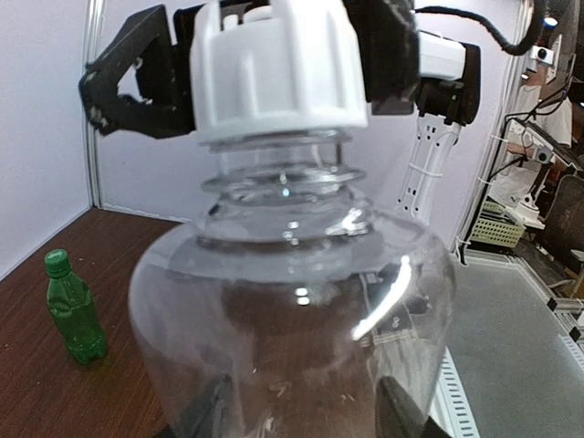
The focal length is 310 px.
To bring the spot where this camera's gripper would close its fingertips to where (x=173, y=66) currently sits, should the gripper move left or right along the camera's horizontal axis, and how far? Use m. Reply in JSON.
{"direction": "left", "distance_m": 0.058}

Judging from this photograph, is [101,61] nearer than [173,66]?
Yes

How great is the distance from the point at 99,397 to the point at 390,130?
2.368 feet

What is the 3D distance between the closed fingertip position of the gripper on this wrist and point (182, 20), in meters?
0.170

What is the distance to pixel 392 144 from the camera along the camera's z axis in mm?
664

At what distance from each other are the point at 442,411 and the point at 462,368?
0.338 ft

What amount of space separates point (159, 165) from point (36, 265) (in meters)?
0.379

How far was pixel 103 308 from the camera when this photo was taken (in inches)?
16.33

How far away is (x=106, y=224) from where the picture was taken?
2.094 feet

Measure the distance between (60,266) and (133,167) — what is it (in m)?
0.515

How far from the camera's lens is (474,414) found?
0.331 meters

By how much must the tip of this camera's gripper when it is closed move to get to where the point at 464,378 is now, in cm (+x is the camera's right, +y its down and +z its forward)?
(25.6, 18.2, 30.1)

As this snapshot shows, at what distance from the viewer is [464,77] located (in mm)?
351

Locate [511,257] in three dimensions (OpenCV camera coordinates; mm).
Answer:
(657, 92, 794)

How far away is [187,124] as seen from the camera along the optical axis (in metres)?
0.134

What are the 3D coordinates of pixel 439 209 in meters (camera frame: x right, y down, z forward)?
(0.350, -0.047, 0.715)

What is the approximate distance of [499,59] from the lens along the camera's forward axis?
53.3 centimetres

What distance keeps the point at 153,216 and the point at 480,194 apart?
2.744 ft

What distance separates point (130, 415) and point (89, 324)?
122mm

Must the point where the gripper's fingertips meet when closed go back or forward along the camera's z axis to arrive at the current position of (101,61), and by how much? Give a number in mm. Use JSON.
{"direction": "back", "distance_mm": 24}

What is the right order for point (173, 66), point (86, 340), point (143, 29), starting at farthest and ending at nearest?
point (86, 340), point (173, 66), point (143, 29)

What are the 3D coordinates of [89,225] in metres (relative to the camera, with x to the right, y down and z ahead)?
(-0.505, -0.006, 0.620)

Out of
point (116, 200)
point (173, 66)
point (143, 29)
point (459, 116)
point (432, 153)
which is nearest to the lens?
point (143, 29)

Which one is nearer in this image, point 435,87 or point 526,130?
point 435,87

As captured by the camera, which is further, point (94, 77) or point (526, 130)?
point (526, 130)

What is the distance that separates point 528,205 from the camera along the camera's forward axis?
106.5 cm

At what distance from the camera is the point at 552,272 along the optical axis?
139.1cm
